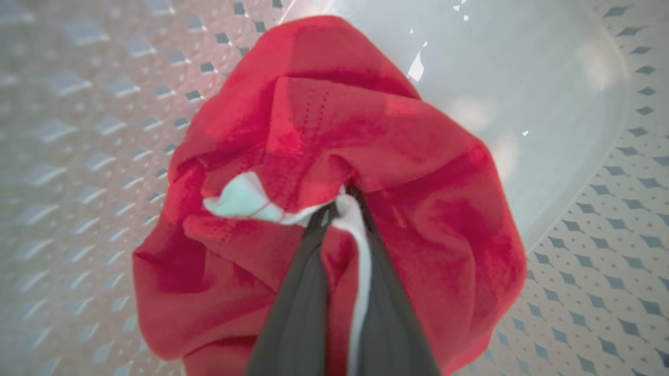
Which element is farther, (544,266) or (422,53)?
(544,266)

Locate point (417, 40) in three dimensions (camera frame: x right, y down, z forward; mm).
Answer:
(48, -82, 148)

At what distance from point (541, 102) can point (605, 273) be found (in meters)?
0.126

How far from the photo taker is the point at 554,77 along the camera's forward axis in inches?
6.43

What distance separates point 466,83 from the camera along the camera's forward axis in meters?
0.162

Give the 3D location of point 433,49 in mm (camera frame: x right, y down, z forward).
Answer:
(59, -79, 152)

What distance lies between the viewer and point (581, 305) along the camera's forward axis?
0.170m

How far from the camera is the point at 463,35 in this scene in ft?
0.499

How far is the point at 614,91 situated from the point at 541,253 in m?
0.132

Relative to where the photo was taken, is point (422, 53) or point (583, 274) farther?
point (583, 274)

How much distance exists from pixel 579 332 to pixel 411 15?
23.0 centimetres

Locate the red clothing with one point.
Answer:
(324,120)

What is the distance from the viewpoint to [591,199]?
0.187 m

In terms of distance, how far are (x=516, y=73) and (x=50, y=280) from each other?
26.1 centimetres

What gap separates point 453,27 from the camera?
0.492 ft

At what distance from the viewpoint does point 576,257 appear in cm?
19.0

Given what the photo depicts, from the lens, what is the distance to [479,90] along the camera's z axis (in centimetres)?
16.4
